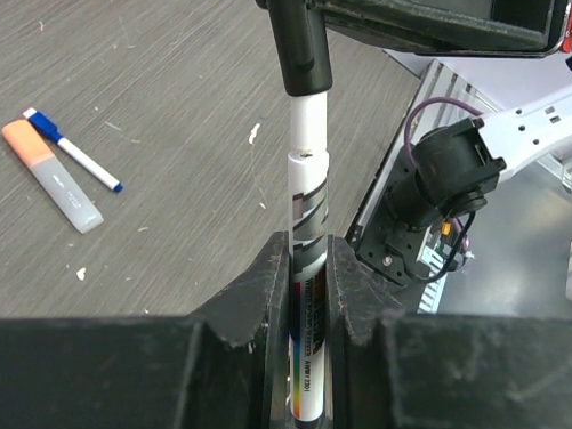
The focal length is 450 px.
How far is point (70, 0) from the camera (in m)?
0.493
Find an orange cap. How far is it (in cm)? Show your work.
Position in the image: (19, 132)
Edge pixels: (11, 123), (41, 161)
Apparent span = √((41 − 11)² + (161 − 123)²) = 48 px
Real span ≈ 4.3 cm
Depth = focal length × real span / apparent span = 450 × 4.3 / 48 = 40.3 cm
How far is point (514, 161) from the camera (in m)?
0.421
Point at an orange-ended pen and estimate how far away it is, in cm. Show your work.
Position in the image: (34, 153)
Edge pixels: (12, 123), (92, 227)
Apparent span = √((92 − 12)² + (227 − 123)²) = 131 px
Real span ≈ 11.6 cm
Depth = focal length × real span / apparent span = 450 × 11.6 / 131 = 39.8 cm
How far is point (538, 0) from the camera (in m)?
0.123
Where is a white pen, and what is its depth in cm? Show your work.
Position in the image: (38, 119)
Edge pixels: (26, 110), (118, 192)
Apparent span = √((118 − 26)² + (192 − 110)²) = 123 px
Real span ≈ 11.1 cm
Depth = focal length × real span / apparent span = 450 × 11.1 / 123 = 40.6 cm
